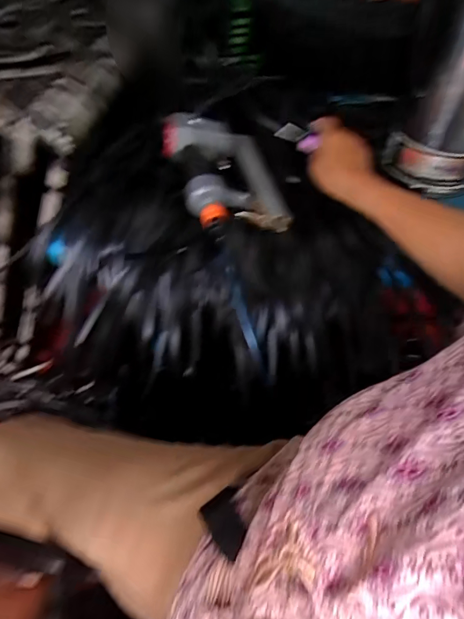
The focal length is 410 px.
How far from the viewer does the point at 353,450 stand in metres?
0.247

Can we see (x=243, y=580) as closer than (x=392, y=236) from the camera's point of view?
Yes

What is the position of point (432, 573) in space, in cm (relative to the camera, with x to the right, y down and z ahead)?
(7.5, 9.8, 15.2)

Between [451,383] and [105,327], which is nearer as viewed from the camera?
[451,383]

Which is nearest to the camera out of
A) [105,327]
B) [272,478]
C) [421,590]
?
[421,590]

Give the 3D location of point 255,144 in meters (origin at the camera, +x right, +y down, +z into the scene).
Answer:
(0.040, -0.284, 0.700)

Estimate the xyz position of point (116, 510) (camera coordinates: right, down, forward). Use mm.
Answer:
(-109, 190, 387)

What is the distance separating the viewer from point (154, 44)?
2.518ft

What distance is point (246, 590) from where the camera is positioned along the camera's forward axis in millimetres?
249

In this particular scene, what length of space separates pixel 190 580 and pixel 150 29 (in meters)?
0.901

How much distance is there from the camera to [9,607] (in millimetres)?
170

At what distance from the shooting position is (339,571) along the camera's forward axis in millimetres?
202

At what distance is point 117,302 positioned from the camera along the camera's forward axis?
56.9cm

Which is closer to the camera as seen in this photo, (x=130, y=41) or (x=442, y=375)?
(x=442, y=375)

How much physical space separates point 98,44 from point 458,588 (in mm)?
864

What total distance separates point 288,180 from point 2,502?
0.562 meters

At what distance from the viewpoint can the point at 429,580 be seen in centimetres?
15.2

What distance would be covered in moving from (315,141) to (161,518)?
1.809 ft

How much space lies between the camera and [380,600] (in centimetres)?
16.6

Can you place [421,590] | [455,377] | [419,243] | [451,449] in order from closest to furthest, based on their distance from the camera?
[421,590]
[451,449]
[455,377]
[419,243]

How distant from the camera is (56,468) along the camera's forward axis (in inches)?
15.74

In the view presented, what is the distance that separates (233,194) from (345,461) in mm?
433

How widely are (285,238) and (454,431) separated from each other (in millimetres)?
423
